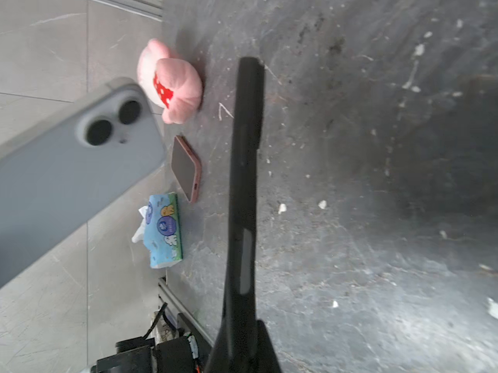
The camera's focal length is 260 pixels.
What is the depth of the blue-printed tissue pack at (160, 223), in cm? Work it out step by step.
Physical span ~ 13.6 cm
Edges: (158, 195), (164, 266)
Span in the image = sqrt((164 - 158)**2 + (266 - 195)**2) = 71 px
Distance from the camera = focal length * physical span / span in the image = 260 * 13.6 / 71 = 49.8 cm
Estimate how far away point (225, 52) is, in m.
0.356
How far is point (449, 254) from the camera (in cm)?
13.3
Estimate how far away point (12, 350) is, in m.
0.565
